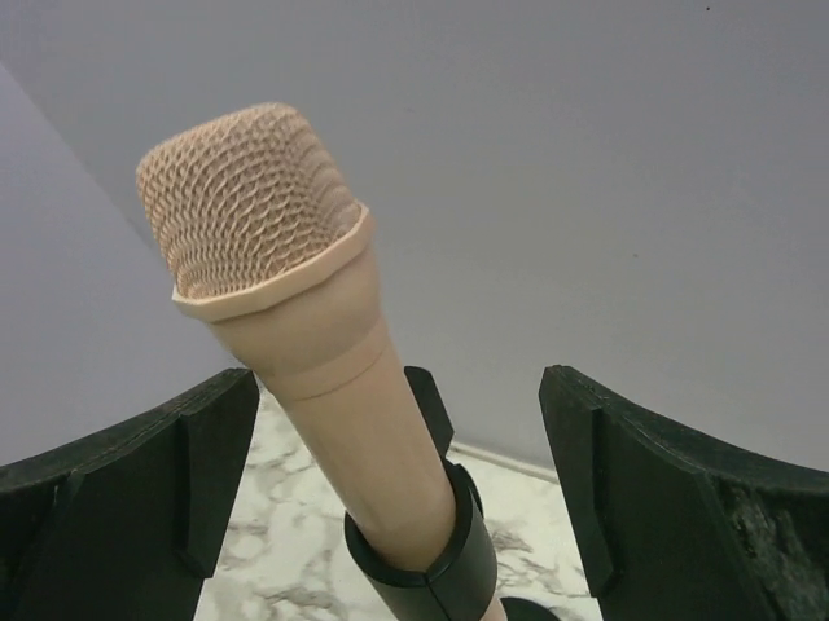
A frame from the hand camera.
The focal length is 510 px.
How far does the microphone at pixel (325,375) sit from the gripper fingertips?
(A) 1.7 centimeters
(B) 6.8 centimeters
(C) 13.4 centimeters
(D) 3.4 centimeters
D
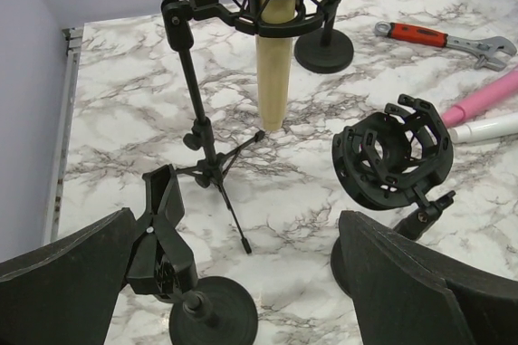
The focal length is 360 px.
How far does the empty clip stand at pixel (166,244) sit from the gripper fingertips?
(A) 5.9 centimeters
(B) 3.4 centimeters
A
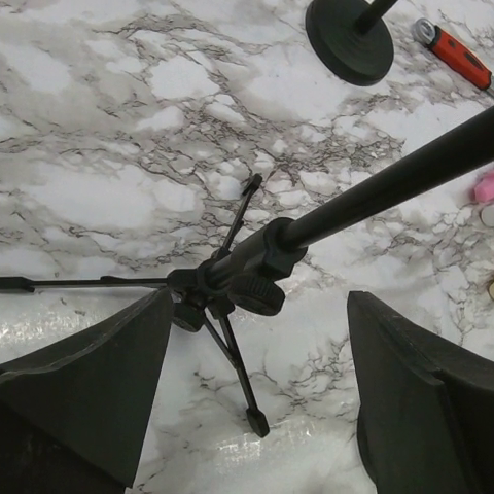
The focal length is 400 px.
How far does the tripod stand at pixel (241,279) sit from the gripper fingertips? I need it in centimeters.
1.2 centimeters
